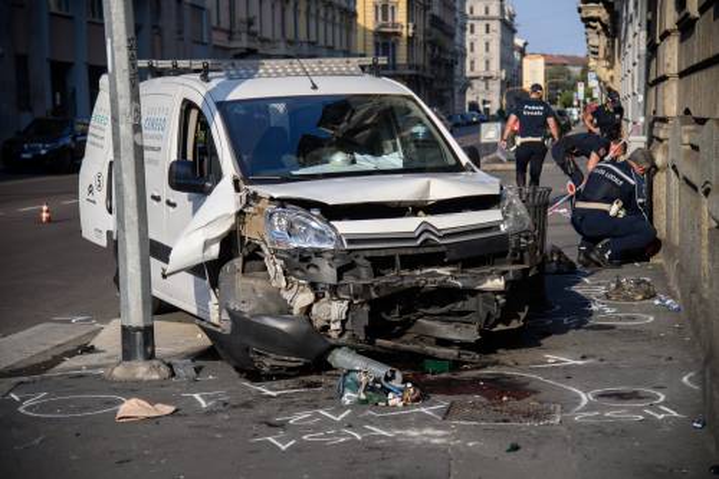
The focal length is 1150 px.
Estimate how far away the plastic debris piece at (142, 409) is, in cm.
667.2
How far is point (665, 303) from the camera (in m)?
9.820
